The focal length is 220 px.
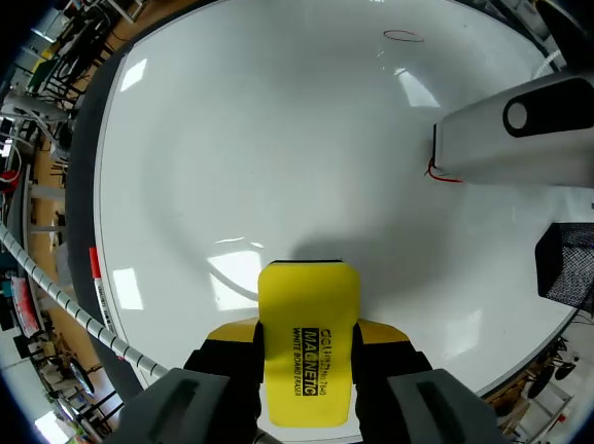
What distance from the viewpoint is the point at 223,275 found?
0.506ft

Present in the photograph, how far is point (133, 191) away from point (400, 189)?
0.24 metres

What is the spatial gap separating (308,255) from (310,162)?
65 mm

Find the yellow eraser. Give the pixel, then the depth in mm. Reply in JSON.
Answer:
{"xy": [304, 325], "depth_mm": 92}

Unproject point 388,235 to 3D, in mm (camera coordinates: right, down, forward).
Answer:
(65, 10, 144)

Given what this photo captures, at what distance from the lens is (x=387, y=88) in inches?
5.77

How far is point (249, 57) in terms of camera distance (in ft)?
0.53

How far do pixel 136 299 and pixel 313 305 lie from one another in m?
0.19

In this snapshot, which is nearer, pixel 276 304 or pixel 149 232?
pixel 276 304

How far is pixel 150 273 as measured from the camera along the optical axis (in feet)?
0.53

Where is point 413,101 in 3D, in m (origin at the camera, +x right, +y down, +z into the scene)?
(0.097, -0.104, 0.144)

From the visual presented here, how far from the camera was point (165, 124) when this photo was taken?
166 mm

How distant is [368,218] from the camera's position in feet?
0.48

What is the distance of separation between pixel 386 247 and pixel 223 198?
12.4 cm

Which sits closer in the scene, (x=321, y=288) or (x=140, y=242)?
(x=321, y=288)

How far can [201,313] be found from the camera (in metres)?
0.16

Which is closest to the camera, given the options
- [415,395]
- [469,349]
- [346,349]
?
[415,395]

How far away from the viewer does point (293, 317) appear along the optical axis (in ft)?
0.30
